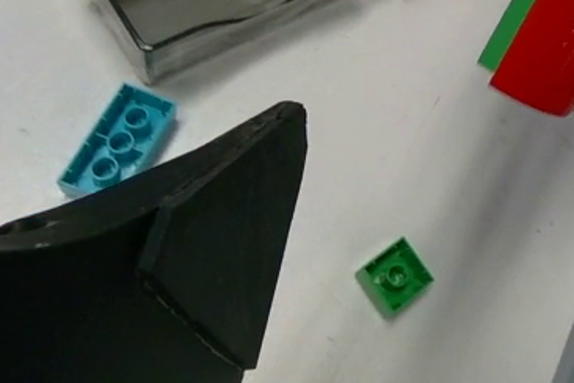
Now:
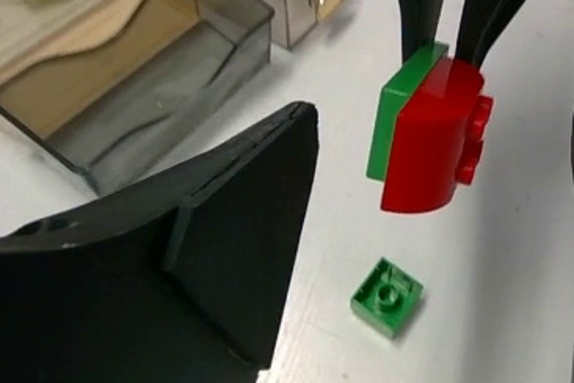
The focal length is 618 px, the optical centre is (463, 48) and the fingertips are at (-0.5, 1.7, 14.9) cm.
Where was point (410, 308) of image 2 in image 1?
[412, 294]
